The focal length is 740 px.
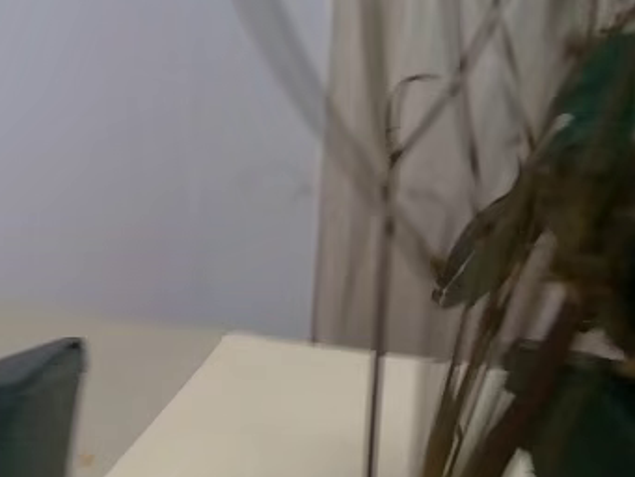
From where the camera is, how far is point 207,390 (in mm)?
606

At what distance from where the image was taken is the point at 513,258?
85 mm

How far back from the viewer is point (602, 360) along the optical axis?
8.9cm

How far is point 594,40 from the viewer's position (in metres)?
0.095

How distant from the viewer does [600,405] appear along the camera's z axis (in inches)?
3.36

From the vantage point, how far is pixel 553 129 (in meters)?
0.091

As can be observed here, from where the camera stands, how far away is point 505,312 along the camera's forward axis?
8.7 centimetres

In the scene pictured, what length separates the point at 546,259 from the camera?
85mm
